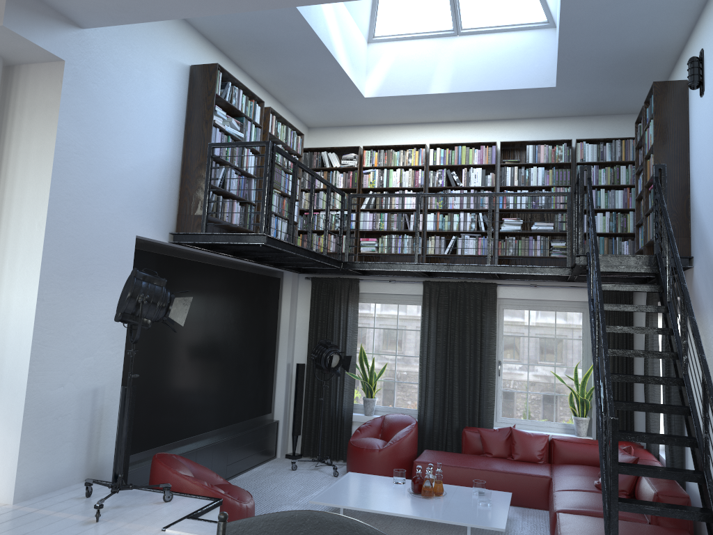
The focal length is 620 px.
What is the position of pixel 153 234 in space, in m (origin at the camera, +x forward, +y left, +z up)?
(5.37, 1.77, 0.07)

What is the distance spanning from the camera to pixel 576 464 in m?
6.75

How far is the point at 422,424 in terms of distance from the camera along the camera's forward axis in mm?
7738

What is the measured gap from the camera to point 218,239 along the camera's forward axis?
5.47m

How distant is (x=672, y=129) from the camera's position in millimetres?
5583

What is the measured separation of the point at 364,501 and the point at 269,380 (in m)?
2.82

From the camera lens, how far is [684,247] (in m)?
5.42

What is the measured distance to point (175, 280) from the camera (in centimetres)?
591

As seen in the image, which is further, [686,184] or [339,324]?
[339,324]

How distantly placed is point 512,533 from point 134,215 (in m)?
4.33

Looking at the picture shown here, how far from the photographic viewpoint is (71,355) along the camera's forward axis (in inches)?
175

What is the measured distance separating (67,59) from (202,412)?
370cm

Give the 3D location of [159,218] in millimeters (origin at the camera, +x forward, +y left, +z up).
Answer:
(5453, 1738, 215)

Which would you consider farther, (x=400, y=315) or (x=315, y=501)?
(x=400, y=315)

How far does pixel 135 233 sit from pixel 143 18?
173cm

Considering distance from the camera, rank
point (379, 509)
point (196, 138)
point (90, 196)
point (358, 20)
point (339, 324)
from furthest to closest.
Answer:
point (339, 324) > point (358, 20) > point (196, 138) > point (379, 509) > point (90, 196)

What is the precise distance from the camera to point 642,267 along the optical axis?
5299mm

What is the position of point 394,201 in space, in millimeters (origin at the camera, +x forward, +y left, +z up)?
(8069, -496, 537)

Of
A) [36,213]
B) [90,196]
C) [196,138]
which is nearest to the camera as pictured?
[36,213]

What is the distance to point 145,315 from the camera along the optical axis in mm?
4147

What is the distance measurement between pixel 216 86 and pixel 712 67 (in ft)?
13.8

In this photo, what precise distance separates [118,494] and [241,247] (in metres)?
2.52

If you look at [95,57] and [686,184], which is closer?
[95,57]
